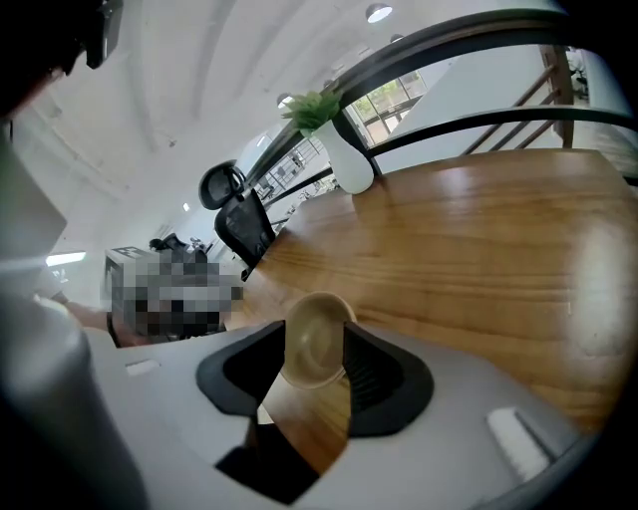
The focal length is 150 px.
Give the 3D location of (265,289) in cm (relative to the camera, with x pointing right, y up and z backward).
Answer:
(-14.1, -11.3, -41.3)

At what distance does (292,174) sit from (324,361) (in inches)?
246.04

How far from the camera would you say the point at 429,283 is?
6.32 inches

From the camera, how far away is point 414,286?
172 millimetres

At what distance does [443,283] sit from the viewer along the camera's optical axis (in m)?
0.148

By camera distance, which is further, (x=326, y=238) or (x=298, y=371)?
(x=326, y=238)

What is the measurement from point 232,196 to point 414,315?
765 millimetres

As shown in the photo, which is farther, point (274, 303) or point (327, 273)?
point (274, 303)

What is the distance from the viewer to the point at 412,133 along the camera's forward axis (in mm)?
306

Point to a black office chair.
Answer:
(238, 224)

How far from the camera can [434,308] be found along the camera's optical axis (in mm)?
140

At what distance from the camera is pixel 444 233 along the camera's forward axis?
0.590ft

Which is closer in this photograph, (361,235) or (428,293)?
(428,293)

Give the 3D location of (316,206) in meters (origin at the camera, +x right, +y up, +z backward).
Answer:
(0.006, 0.158, -0.539)

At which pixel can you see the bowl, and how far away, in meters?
(316, 339), 0.203 meters

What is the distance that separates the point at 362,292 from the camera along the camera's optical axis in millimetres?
219

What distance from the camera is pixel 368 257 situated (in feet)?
0.827

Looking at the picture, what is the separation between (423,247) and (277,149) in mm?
647

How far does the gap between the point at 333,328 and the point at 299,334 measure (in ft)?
0.178
